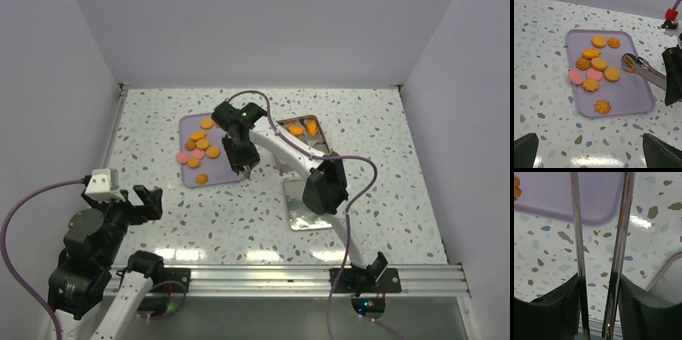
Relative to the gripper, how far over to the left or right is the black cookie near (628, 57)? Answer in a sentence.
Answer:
The TCP must translate sideways to align with the black cookie near (628, 57), by 8.4 cm right.
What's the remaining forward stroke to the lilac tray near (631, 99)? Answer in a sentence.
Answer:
To be level with the lilac tray near (631, 99), the gripper must still advance 27.2 cm.
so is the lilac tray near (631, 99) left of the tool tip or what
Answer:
No.
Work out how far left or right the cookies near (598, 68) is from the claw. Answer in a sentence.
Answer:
Seen from the wrist camera, the cookies near (598, 68) is offset from the fingertips by 0.8 cm right.
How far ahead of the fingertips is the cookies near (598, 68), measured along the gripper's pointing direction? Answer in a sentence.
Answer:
For the fingertips to be even with the cookies near (598, 68), the arm must advance 34.1 cm.
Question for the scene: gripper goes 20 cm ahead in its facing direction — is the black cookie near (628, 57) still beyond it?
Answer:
Yes.
